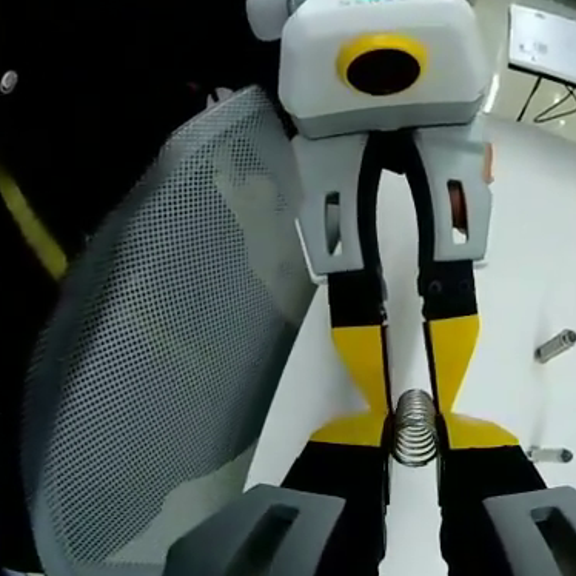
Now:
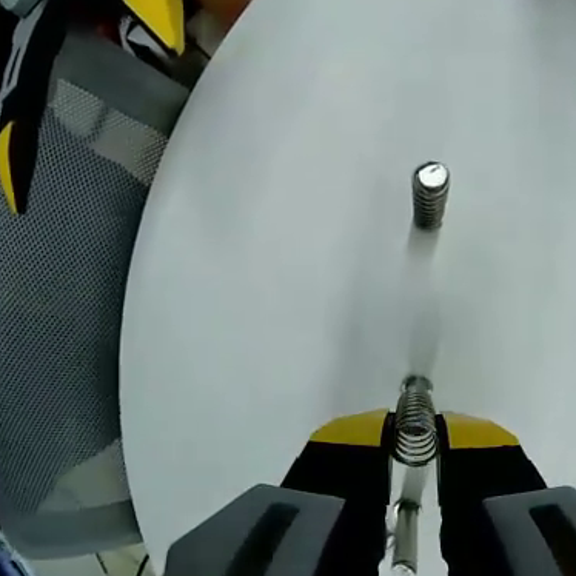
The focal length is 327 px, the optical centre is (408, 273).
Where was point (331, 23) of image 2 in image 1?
hidden
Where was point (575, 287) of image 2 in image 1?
out of view
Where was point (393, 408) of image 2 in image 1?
hidden
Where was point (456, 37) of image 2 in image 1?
[548, 230]
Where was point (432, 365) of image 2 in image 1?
[541, 440]
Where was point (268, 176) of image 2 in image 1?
hidden
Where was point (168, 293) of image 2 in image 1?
[345, 385]
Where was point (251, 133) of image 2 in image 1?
hidden
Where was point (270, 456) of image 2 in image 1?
[429, 509]
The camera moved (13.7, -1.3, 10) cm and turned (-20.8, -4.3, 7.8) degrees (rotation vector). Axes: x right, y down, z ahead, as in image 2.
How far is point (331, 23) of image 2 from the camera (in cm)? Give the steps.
In image 1: hidden, so can't triangulate
Estimated depth ≈ 20.9 cm
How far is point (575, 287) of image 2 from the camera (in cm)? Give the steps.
In image 1: out of view, so can't triangulate
Estimated depth ≈ 17.3 cm
